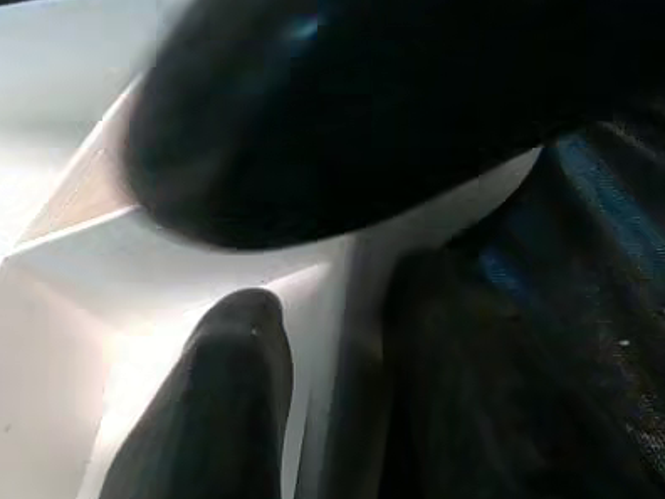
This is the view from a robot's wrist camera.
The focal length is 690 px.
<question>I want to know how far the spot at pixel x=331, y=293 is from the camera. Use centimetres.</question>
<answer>roughly 8.8 centimetres</answer>
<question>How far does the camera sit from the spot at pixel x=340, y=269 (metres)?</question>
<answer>roughly 0.090 metres</answer>
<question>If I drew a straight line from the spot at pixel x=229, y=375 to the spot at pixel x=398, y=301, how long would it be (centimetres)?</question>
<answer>roughly 2.9 centimetres</answer>
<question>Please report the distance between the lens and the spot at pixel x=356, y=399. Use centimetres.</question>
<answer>roughly 8.8 centimetres</answer>
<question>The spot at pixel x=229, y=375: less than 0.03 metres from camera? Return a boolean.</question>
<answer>false</answer>
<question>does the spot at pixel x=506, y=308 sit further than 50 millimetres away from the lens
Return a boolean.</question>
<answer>true</answer>
